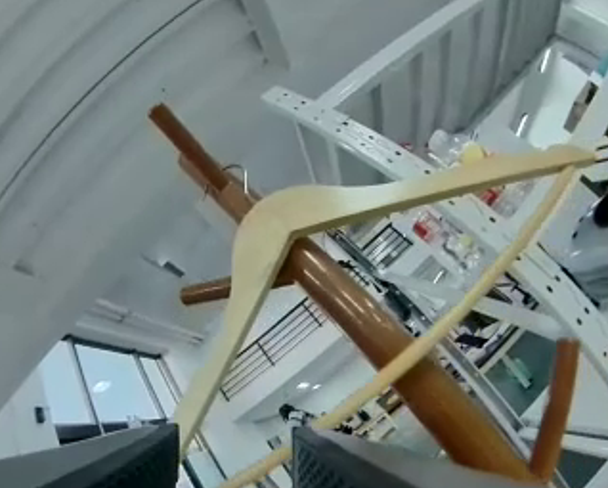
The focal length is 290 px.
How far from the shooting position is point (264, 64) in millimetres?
1483

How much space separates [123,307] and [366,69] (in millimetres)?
4977

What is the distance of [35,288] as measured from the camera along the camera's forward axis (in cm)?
116.7

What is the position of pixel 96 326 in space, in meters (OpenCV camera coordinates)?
(-3.387, 1.319, 3.835)

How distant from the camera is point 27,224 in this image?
103.1cm

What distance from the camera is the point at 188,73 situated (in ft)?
4.053

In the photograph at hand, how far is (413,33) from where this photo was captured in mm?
602

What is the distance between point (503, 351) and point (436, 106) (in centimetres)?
153.2

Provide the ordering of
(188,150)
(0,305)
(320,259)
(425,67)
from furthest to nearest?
1. (0,305)
2. (425,67)
3. (188,150)
4. (320,259)

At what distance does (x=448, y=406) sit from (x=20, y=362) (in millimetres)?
2252

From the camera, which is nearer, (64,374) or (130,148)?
(130,148)

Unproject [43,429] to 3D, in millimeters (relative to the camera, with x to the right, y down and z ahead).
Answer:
(-2544, 1843, 1770)

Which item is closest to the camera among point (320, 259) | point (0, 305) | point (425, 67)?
point (320, 259)

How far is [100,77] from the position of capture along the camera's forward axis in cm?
96.8

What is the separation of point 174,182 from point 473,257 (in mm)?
1425

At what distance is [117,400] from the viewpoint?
3.421 meters

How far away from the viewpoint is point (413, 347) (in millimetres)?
153

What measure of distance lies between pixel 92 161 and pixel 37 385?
2900 millimetres

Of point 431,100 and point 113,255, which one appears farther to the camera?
point 113,255

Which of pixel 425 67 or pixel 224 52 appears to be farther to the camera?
pixel 224 52

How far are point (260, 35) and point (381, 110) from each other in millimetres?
1032

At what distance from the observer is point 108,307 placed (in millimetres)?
3919

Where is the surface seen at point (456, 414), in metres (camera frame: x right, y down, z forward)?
(0.087, 0.088, 0.138)
